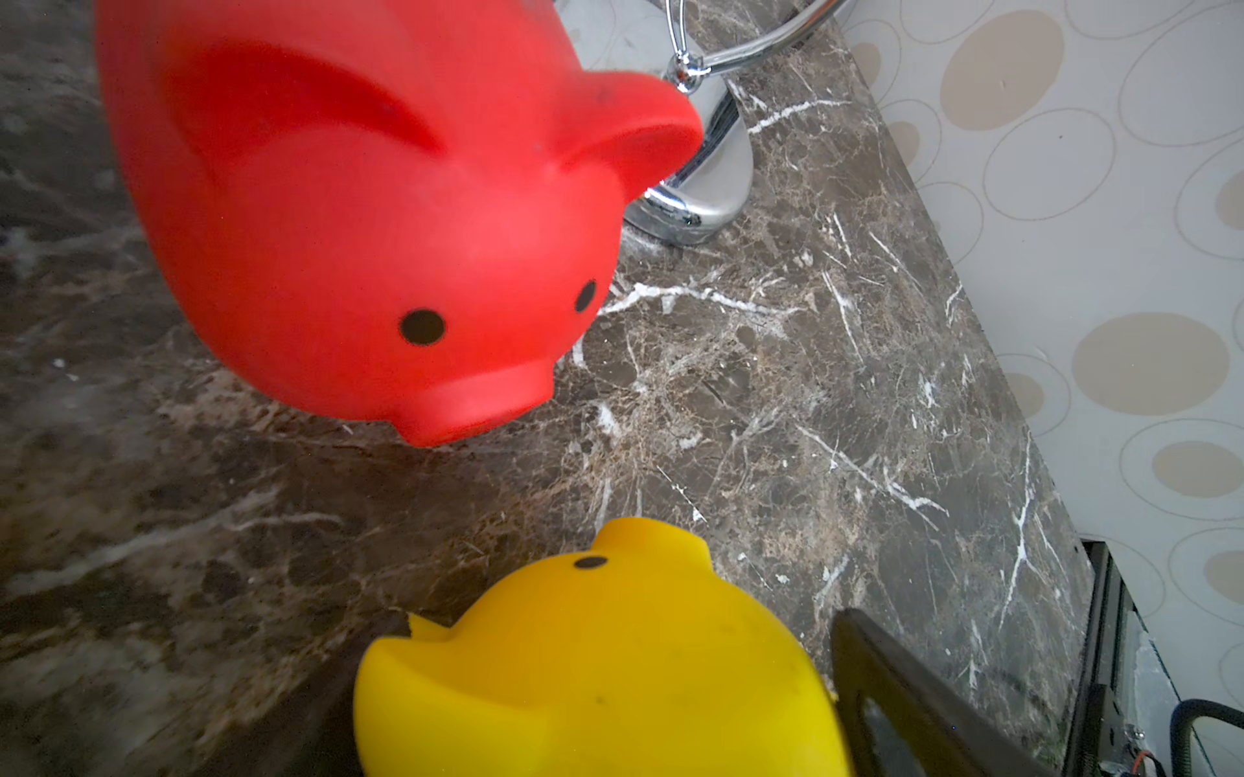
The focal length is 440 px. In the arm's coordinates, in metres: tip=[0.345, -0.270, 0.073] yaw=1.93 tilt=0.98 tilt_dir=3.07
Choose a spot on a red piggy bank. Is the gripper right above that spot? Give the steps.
Red piggy bank: at (386, 168)
Where the gripper would land: (617, 633)
Offset right in the picture: about -0.060 m
Offset up in the picture: about 0.063 m
Picture right, in the arm's axes = (cos(yaw), sin(yaw)) = (cos(1.93), sin(1.93)) = (-0.352, 0.936)
Picture up, in the arm's axes = (-sin(yaw), cos(yaw)) = (-0.936, -0.352)
Move = offset right * picture right + offset up * picture up = -0.060 * (-0.352, 0.936) + 0.063 * (-0.936, -0.352) = (-0.038, -0.078) m
Target = tip + move = (0.345, -0.270) + (-0.038, -0.078) = (0.307, -0.348) m
Length of the move = sqrt((-0.038)^2 + (-0.078)^2) = 0.087 m
Lined up (within 0.02 m)? 0.087 >= 0.02, so no
